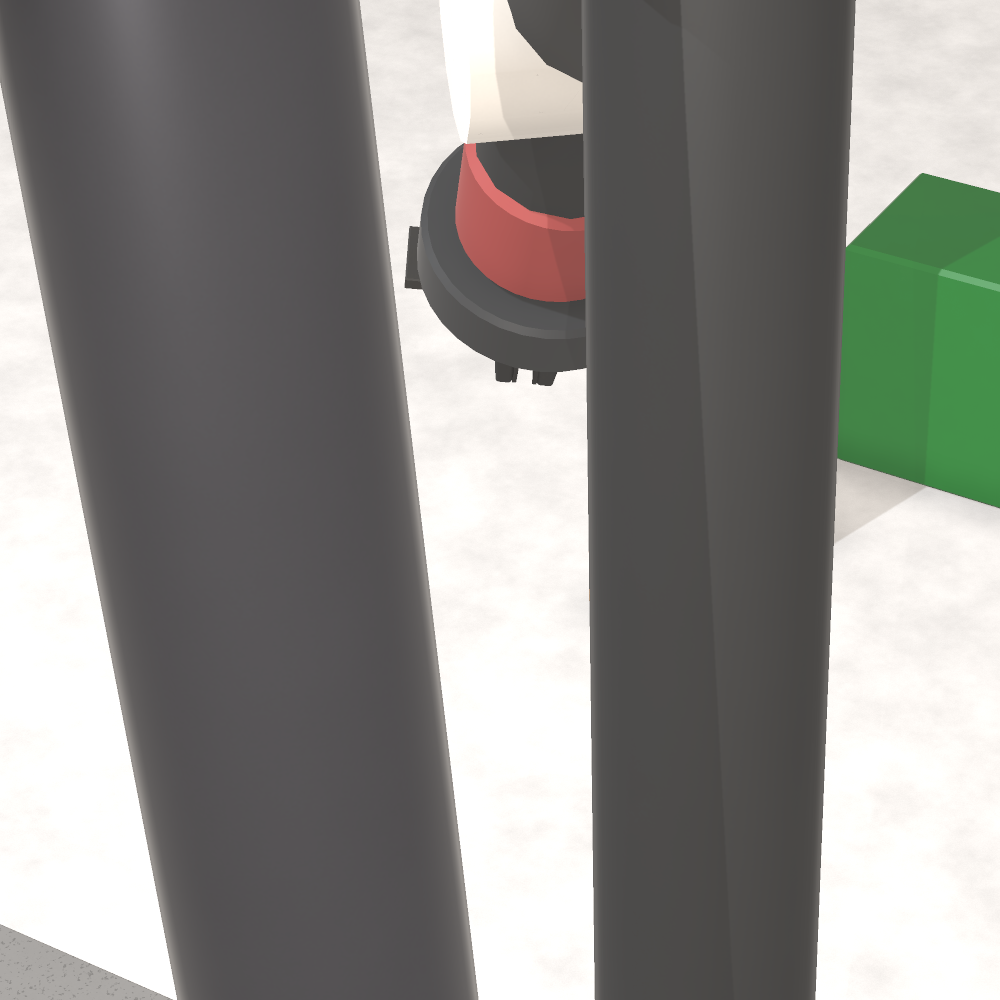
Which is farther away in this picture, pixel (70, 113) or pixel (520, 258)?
Pixel (520, 258)
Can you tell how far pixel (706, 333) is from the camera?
666 millimetres
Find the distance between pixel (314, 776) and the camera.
531 millimetres
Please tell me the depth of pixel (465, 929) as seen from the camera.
585 millimetres
